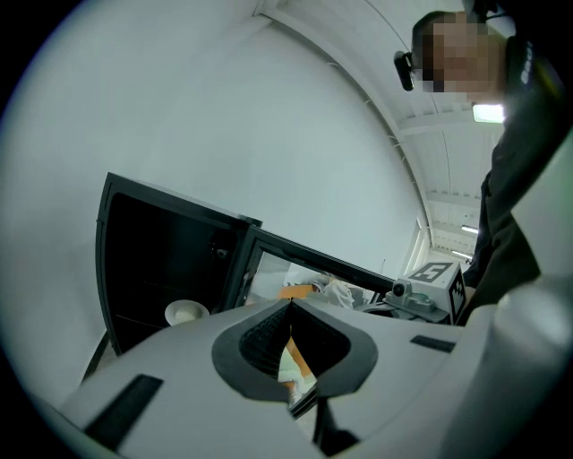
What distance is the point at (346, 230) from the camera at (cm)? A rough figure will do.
126 cm

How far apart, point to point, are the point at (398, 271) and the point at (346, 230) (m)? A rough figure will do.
2.23 m

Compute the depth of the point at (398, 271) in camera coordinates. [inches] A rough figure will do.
92 in

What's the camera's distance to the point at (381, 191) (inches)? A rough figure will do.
58 in

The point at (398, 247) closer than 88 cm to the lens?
no

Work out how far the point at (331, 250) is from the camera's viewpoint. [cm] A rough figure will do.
121 cm

